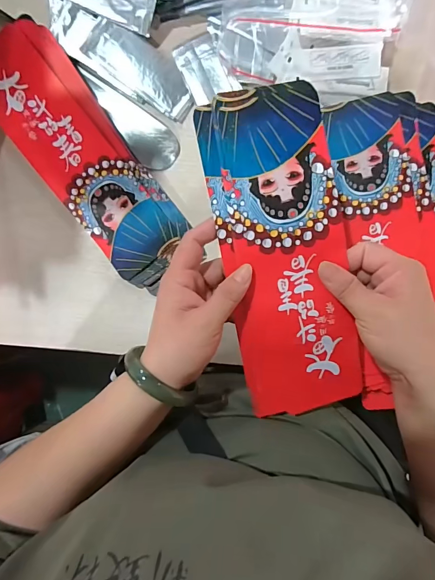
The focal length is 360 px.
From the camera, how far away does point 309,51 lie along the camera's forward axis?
0.372 m

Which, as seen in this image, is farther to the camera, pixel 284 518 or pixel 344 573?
pixel 284 518

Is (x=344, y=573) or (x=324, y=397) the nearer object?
(x=344, y=573)

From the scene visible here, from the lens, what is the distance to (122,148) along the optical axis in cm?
38.9

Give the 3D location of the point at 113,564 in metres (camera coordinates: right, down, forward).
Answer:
(-0.056, 0.148, 0.190)

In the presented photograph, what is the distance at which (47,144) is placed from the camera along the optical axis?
1.250 ft

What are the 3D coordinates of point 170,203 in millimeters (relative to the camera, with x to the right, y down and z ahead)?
(-51, -94, 396)

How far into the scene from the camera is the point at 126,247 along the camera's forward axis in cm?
39.2

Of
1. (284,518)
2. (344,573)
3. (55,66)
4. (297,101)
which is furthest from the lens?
(55,66)

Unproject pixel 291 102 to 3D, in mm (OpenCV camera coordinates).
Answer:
(57, -144, 277)

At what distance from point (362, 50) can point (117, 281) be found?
354 mm

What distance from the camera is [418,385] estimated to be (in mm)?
267

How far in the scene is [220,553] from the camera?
0.656 feet

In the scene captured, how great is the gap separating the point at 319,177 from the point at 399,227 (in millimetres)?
125

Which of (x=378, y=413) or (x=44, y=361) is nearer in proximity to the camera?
(x=378, y=413)

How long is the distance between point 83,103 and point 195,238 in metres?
0.216

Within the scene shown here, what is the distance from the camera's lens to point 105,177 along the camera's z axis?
1.262 feet

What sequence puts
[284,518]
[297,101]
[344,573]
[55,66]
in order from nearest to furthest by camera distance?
[344,573]
[284,518]
[297,101]
[55,66]

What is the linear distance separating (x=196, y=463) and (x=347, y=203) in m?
0.278

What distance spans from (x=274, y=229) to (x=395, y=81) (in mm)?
262

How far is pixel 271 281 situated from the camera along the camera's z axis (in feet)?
0.992

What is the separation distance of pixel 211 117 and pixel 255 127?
0.113 feet

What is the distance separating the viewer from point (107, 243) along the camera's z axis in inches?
15.53
